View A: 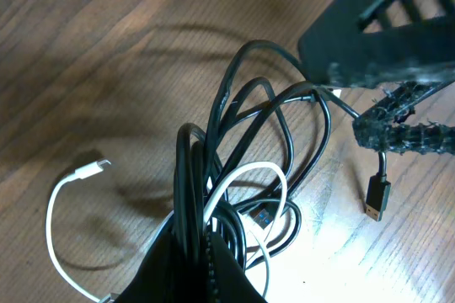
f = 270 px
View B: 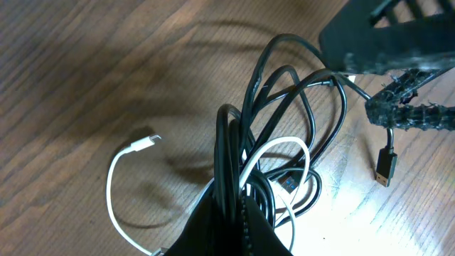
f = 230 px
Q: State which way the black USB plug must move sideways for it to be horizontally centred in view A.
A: Left
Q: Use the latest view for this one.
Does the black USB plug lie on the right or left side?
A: Right
